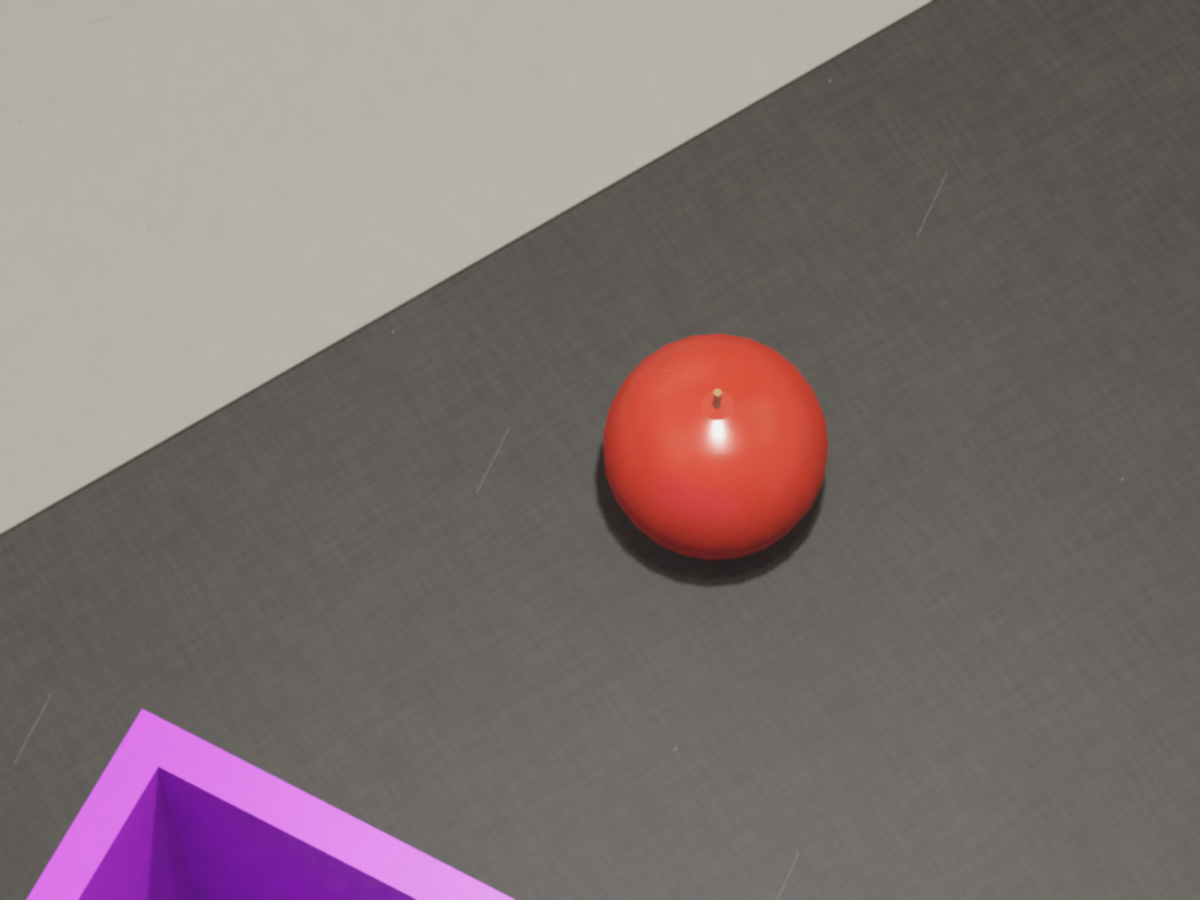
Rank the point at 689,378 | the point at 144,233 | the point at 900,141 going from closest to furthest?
the point at 689,378 < the point at 900,141 < the point at 144,233

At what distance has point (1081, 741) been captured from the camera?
4.947ft

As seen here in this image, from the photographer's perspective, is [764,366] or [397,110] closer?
[764,366]

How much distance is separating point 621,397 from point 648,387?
0.013 meters

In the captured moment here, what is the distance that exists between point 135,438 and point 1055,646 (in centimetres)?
84.5

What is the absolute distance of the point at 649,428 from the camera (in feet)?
4.872

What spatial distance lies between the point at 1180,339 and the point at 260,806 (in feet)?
1.321

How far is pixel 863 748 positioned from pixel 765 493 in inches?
3.63

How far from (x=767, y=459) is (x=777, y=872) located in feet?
0.436

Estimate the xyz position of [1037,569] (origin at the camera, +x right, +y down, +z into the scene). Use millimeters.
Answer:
(144, 39, 1531)

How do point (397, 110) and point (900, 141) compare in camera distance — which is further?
point (397, 110)

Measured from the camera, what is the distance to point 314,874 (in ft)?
4.412

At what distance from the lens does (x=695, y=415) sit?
148.1 centimetres

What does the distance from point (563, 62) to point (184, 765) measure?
1.070 m

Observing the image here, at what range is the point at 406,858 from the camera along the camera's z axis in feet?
4.319

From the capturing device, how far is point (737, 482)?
1479mm

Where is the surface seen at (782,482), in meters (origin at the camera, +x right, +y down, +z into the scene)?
(0.058, 0.010, 1.485)

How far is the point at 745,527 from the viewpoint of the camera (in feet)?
4.884

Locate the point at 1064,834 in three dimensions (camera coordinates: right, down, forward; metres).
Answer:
(0.149, 0.124, 1.496)

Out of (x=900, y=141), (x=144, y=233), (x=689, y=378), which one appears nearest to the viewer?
(x=689, y=378)

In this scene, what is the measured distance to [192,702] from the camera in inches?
59.67

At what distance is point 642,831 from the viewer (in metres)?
1.497
